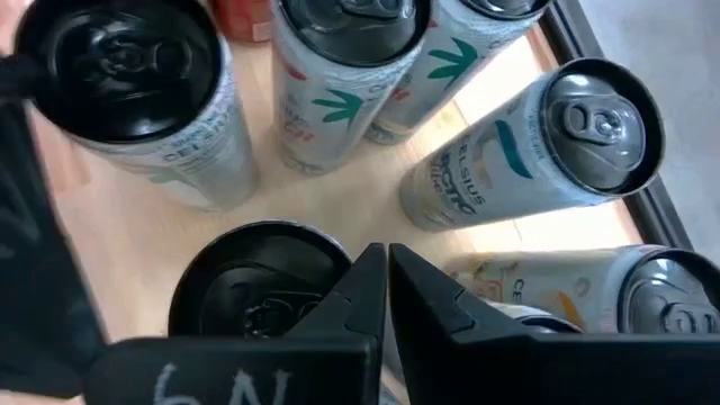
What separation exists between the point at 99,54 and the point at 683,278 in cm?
20.7

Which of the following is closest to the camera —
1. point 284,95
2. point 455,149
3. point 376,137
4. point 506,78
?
point 284,95

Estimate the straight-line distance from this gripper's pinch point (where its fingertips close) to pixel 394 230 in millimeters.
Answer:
167

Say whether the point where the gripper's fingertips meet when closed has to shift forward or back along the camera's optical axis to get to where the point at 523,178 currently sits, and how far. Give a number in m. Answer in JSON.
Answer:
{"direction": "forward", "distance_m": 0.034}

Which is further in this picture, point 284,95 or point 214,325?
point 284,95

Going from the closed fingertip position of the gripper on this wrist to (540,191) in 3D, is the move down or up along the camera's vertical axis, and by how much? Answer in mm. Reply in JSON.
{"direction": "up", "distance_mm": 22}

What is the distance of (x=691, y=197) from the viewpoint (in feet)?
4.867

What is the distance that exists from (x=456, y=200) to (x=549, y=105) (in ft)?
0.250

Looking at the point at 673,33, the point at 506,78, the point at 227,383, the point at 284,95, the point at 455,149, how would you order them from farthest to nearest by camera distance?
the point at 673,33
the point at 506,78
the point at 455,149
the point at 284,95
the point at 227,383

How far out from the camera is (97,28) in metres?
0.103

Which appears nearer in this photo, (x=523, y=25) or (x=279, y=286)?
(x=279, y=286)

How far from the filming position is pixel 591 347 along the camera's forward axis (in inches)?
1.39

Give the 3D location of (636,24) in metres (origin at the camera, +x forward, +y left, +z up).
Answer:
(1.578, -1.214, 0.770)

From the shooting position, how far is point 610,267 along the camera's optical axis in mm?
134

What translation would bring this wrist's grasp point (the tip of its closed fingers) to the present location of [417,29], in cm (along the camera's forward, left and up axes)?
(1.5, -1.0, 7.7)

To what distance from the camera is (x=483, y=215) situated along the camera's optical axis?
19.0cm

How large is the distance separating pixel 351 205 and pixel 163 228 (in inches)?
5.82

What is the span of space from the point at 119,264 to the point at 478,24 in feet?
0.939

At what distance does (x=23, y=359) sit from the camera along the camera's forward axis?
0.265 ft

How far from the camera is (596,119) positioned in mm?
135

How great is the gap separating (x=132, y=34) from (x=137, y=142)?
0.032m

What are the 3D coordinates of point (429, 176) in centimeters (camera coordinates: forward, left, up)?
(22.2, -4.3, 1.5)

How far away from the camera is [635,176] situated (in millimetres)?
135

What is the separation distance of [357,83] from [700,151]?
2.020 meters

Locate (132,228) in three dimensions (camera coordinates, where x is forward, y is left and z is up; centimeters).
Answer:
(27.8, 17.3, -2.2)

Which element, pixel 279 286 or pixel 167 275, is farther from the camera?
pixel 167 275

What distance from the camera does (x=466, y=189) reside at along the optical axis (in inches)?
7.21
